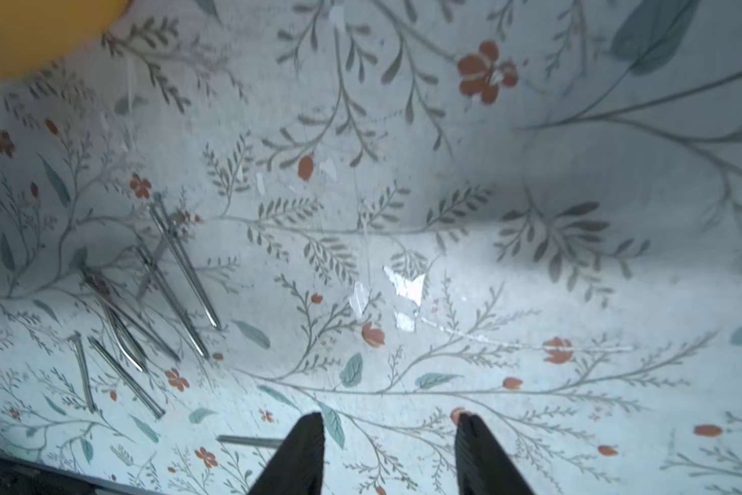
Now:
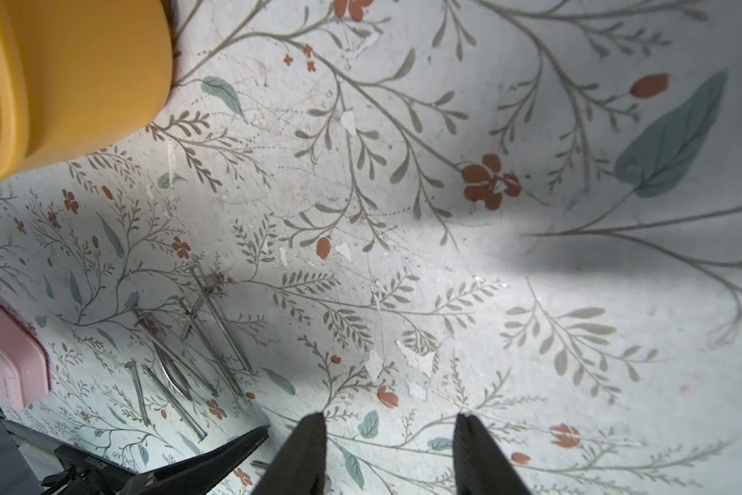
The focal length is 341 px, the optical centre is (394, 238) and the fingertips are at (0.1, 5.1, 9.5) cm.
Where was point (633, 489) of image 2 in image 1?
[624, 398]
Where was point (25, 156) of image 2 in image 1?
out of view
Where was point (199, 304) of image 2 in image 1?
[160, 252]
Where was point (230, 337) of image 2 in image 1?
[196, 288]
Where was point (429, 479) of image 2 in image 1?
[416, 423]
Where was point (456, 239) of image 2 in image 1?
[450, 142]
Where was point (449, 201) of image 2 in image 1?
[444, 99]
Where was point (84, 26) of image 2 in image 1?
out of view
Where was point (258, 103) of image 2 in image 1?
[236, 2]
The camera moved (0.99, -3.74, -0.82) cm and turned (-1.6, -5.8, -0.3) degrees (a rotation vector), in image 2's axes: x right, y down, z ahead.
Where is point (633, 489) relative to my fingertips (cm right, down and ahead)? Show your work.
Match in image 1: (624, 398)
Lens distortion: small
With the camera's turn undone = (624, 398) rotated by (1.6, 5.8, 0.3) degrees = (674, 400)
Shift in y = 400 - 489 = -89 px
Pixels from centre = 400 - 238 = 162 px
Depth = (focal length * move down - pixels from centre * move ahead) / shift = (341 * (-3.74) - 162 * (-0.82)) / (-89) = (-1275.34 - (-132.84)) / (-89) = -1142.5 / (-89) = 12.8 cm
Right of the camera ~ 9.0 cm
Down from the camera ~ 8.8 cm
From the fingertips = (right, down, depth) - fingertips = (9.0, 8.8, 12.8) - (0.1, 5.1, 9.5) = (8.9, 3.7, 3.3) cm
Between the fingers? no
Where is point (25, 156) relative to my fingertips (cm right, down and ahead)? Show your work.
Match in image 1: out of view, so can't triangulate
Depth ~ 11.3 cm
Right of the camera ~ -12.3 cm
Down from the camera ~ -2.5 cm
From the fingertips = (right, down, depth) - fingertips = (-12.3, -2.5, 11.3) - (0.1, 5.1, 9.5) = (-12.4, -7.6, 1.8) cm
Between the fingers? no
